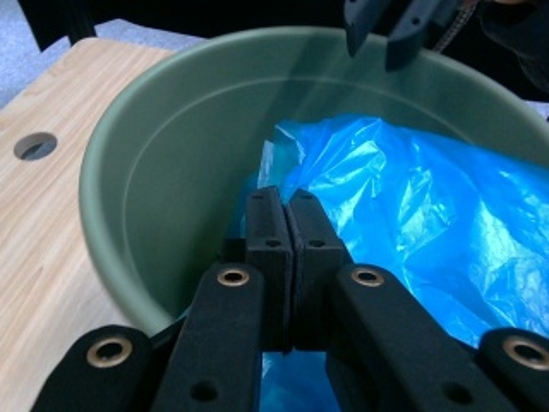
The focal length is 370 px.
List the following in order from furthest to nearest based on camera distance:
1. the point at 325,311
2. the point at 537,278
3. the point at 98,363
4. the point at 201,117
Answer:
1. the point at 201,117
2. the point at 537,278
3. the point at 325,311
4. the point at 98,363

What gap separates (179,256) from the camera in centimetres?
25.0

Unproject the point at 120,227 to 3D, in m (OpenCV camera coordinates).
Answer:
(-0.068, 0.009, 0.160)

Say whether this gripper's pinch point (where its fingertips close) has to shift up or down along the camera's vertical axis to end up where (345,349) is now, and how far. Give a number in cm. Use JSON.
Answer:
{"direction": "down", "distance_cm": 2.0}

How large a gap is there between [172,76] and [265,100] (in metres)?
0.070

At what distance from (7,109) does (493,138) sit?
539 millimetres

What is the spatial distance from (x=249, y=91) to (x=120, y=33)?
1660mm

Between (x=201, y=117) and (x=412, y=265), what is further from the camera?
(x=201, y=117)

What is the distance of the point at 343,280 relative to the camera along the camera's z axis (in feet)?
0.240

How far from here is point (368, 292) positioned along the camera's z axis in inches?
2.73

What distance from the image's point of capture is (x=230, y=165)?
270mm

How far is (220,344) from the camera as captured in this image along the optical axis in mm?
55

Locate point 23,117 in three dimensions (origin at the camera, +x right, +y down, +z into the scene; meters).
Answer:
(-0.324, -0.114, 0.453)

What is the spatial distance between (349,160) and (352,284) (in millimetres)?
97

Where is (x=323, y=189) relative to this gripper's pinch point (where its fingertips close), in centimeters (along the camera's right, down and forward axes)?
(1.9, -1.4, 3.4)

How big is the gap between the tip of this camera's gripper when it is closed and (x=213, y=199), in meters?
0.169

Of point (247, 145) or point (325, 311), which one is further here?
point (247, 145)

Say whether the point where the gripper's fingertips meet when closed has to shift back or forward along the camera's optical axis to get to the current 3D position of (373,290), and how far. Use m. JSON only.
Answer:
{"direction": "back", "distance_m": 0.044}

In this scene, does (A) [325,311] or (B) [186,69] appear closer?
(A) [325,311]

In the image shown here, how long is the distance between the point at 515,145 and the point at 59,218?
0.383 meters

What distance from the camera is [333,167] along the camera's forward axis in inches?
6.23

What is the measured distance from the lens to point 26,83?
1.446 meters

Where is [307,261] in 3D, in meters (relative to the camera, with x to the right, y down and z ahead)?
(0.007, 0.012, 0.080)

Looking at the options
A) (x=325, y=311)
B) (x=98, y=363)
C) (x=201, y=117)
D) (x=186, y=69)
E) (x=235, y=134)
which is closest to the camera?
(x=98, y=363)

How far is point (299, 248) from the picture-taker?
0.082 m

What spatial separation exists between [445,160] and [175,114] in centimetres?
14.6

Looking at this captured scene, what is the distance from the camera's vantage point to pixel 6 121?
1.462 ft
